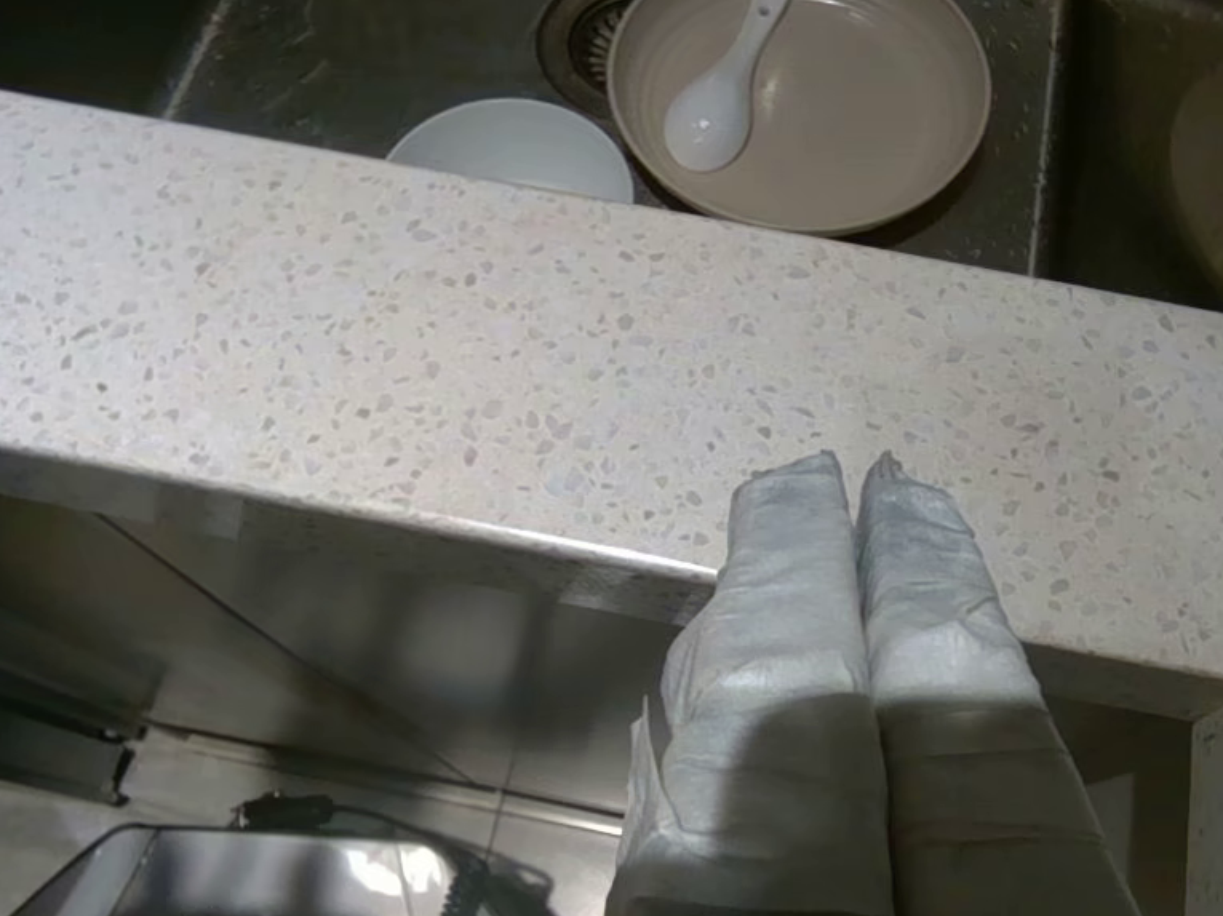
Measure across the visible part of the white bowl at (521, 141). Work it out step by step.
Actual span ≈ 10.3 cm
Edge pixels: (421, 124), (624, 159)
Span in pixels = √((624 - 421)² + (159 - 124)²) = 206 px
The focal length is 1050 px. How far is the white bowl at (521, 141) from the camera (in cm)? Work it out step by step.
Depth = focal length · actual span / span in pixels = 1050 · 10.3 / 206 = 52.5 cm
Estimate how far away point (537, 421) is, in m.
0.262
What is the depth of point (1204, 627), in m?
0.251
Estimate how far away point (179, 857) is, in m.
0.818
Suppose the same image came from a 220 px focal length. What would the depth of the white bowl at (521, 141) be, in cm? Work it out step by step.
Depth = focal length · actual span / span in pixels = 220 · 10.3 / 206 = 11.0 cm
